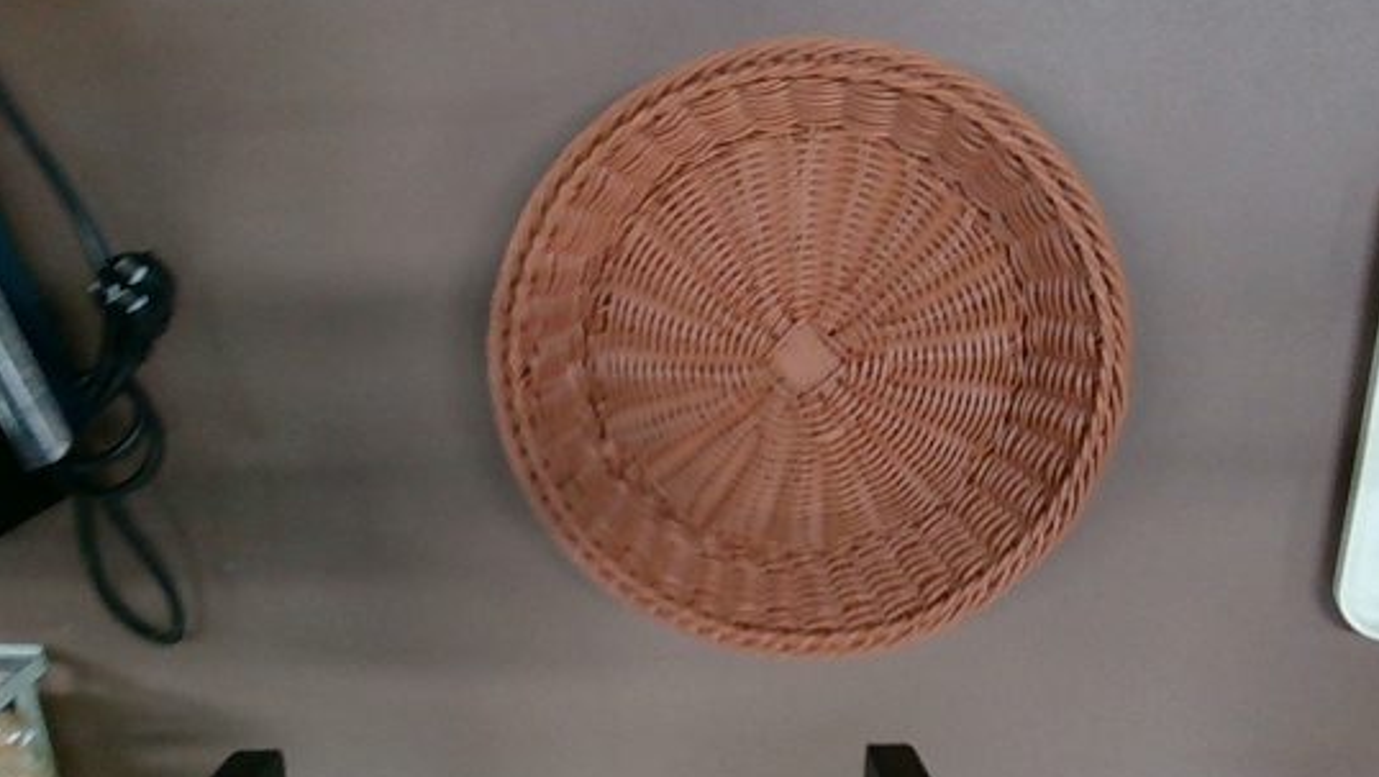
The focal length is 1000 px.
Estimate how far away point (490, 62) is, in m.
0.473
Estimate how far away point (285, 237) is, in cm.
50.7
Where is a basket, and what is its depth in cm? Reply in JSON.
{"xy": [811, 321], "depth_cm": 49.7}
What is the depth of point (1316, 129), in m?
0.461
